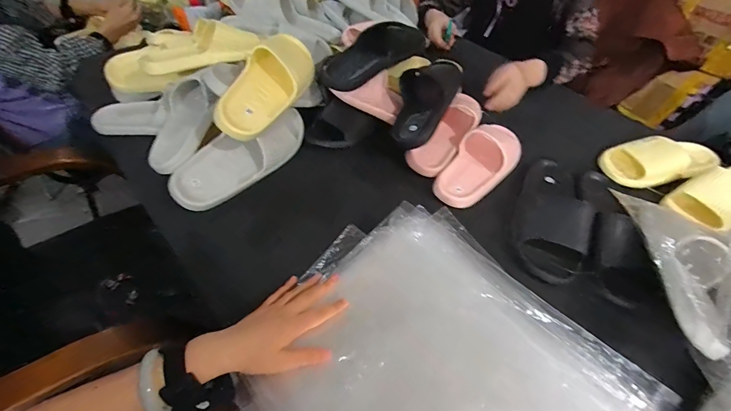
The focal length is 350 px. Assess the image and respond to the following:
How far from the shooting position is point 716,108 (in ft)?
3.762

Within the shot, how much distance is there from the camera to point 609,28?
1.228 meters

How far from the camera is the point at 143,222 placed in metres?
1.043

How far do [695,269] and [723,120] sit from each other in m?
1.046

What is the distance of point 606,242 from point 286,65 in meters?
0.589

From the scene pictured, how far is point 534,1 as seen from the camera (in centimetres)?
101.5

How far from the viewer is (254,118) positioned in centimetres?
57.7

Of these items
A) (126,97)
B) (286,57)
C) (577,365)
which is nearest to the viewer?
(577,365)

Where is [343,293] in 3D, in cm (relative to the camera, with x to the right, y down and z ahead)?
(-2.9, 11.9, 47.2)

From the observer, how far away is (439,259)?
1.636 feet

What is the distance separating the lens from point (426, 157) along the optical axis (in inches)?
26.60

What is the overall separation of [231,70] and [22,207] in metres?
1.381

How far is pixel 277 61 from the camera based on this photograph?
0.586m

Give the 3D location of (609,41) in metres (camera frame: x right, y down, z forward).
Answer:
(0.865, -0.583, 1.240)

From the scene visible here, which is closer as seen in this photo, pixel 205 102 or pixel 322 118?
pixel 205 102

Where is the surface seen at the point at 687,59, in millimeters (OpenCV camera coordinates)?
(1042, -471, 1132)

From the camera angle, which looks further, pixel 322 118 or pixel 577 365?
pixel 322 118

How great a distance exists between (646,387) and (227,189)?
24.67 inches

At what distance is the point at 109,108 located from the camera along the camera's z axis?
0.720 m

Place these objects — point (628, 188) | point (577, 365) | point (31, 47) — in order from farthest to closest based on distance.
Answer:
point (31, 47) > point (628, 188) > point (577, 365)

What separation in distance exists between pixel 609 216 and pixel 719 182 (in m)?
0.337

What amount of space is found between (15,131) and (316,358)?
4.044ft
